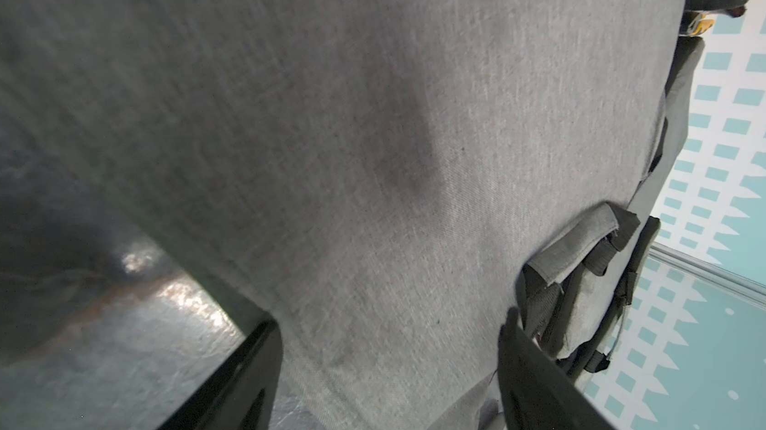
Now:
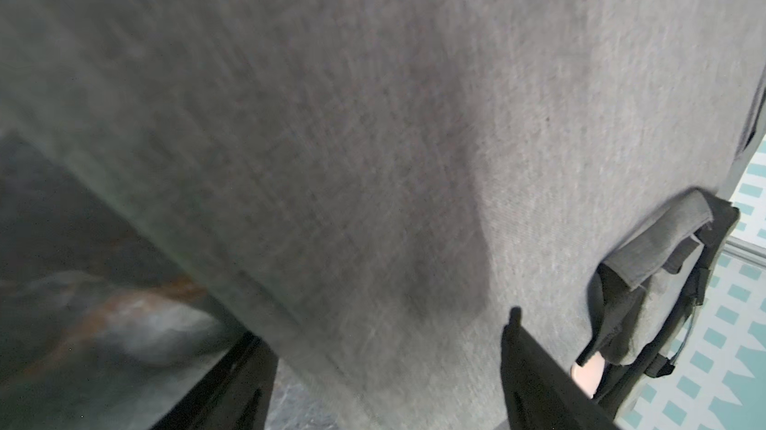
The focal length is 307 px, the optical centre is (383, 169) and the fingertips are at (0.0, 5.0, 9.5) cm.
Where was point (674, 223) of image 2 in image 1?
[585, 230]
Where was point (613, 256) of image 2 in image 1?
[535, 258]
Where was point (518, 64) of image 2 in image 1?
[435, 110]
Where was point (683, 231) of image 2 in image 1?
[593, 237]
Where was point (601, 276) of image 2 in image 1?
[525, 274]
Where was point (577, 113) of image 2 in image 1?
[488, 143]
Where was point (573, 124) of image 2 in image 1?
[485, 152]
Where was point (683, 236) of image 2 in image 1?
[593, 241]
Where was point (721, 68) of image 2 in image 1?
[617, 106]
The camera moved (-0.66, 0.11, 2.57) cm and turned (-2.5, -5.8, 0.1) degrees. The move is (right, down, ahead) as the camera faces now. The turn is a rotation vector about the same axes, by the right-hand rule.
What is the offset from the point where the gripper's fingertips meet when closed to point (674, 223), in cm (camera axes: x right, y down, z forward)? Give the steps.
In image 1: (585, 230)
Lens distortion: small
Without the rotation = (585, 230) rotated by (2.5, 5.8, -0.1) degrees = (631, 220)
Shift in x = 631 − 674 = -43 px
Pixels from centre = 631 − 383 = 248 px
Depth = (focal length × move right − pixels from centre × move ahead) ÷ shift = (307 × (-0.66) − 248 × 2.57) ÷ (-43) = (-202.62 − 637.36) ÷ (-43) = -839.98 ÷ (-43) = 19.5 cm
Right of the camera ≈ 18.6 cm
Down from the camera ≈ 3.2 cm
Offset = (right, down, depth) − fingertips = (18.6, 3.2, 19.5) − (0.0, 5.0, 9.5) = (18.6, -1.8, 10.0) cm
Would the fingertips close on that exact spot? no
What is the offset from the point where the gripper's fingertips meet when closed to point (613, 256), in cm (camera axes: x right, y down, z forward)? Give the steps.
In image 1: (535, 258)
Lens distortion: small
Without the rotation = (535, 258) rotated by (2.5, 5.8, -0.1) degrees = (574, 248)
Shift in x = 574 − 613 = -39 px
Pixels from centre = 574 − 383 = 191 px
Depth = (focal length × move right − pixels from centre × move ahead) ÷ shift = (307 × (-0.66) − 191 × 2.57) ÷ (-39) = (-202.62 − 490.87) ÷ (-39) = -693.49 ÷ (-39) = 17.8 cm
Right of the camera ≈ 13.4 cm
Down from the camera ≈ 4.8 cm
Offset = (right, down, depth) − fingertips = (13.4, 4.8, 17.8) − (0.0, 5.0, 9.5) = (13.4, -0.2, 8.3) cm
Would the fingertips close on that exact spot? no
